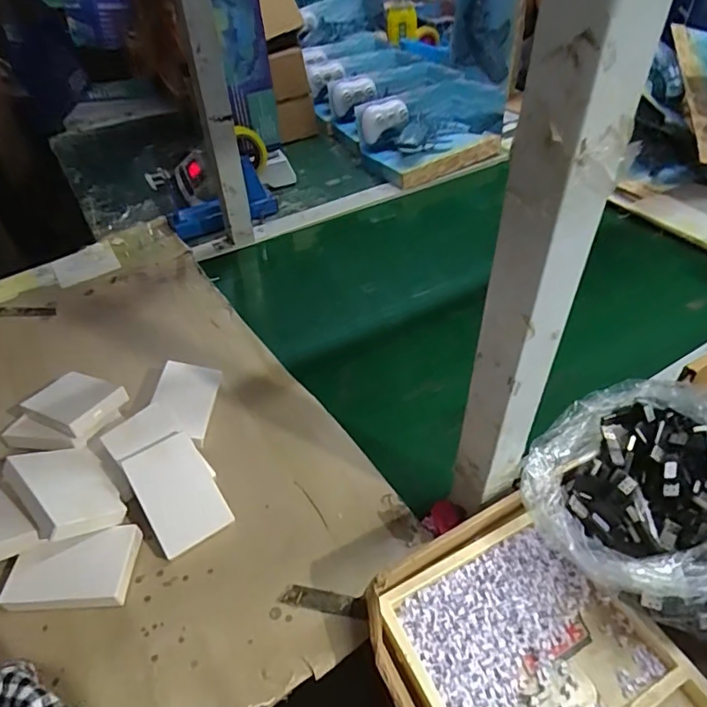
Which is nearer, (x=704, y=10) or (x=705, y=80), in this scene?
(x=705, y=80)

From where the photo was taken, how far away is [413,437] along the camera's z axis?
63.5cm

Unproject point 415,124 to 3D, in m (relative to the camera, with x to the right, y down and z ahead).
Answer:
(0.130, -0.482, 1.082)

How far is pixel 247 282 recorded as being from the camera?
1.01m

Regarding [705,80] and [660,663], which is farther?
[705,80]

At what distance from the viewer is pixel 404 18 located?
1485 millimetres

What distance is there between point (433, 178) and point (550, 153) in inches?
34.29

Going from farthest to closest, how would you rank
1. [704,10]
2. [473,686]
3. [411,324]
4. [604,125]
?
[704,10], [411,324], [473,686], [604,125]

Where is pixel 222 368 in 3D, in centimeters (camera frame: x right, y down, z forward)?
(-17.6, 2.1, 68.7)

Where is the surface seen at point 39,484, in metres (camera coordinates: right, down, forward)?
(-0.314, 0.130, 0.513)

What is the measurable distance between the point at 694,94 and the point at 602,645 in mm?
960

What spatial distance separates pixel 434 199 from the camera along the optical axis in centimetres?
112.8

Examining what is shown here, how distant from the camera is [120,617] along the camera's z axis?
0.48m

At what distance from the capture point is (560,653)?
42.9 centimetres

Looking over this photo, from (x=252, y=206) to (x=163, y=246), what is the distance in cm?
18.5

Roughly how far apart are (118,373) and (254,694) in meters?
0.46

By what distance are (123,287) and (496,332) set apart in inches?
28.16

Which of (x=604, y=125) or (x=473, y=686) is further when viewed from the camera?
(x=473, y=686)

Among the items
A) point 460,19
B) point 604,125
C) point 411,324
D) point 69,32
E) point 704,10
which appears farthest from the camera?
point 704,10

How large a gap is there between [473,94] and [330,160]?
0.35 meters

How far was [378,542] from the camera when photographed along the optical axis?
51.6 cm

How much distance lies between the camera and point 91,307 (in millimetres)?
830

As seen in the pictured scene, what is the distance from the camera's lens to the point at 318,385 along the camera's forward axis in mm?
700
